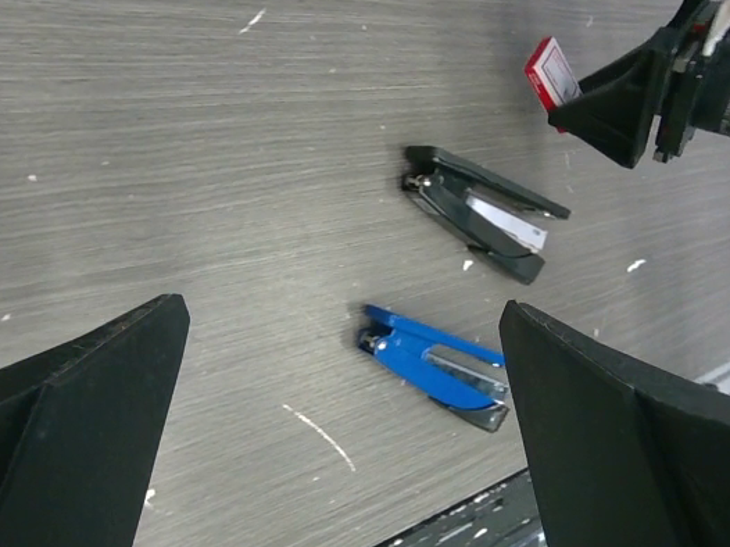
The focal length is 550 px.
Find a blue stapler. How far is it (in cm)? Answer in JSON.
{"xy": [394, 339], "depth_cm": 37.2}
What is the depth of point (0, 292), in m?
0.275
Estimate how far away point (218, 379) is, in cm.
33.5
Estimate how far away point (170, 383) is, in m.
0.136
